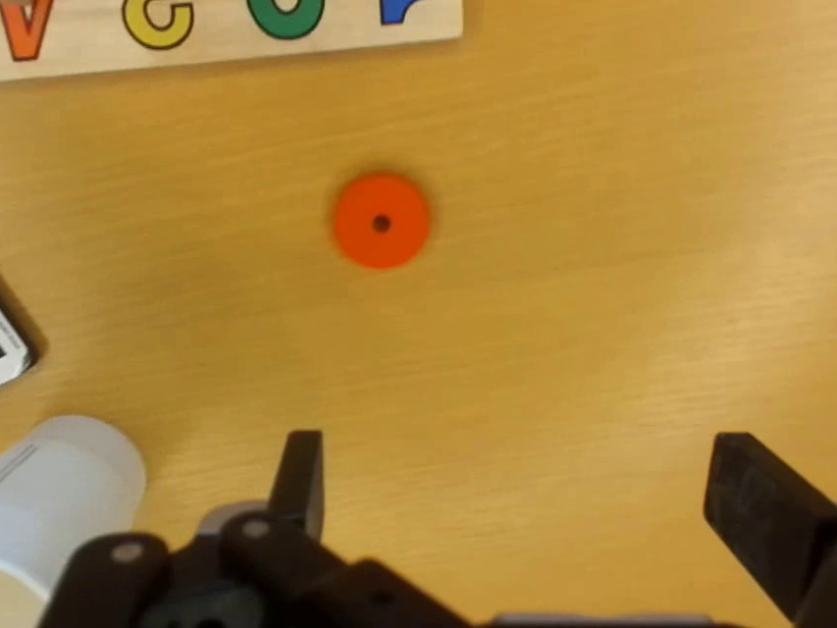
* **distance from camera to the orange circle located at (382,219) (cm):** 28
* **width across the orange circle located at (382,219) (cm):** 4
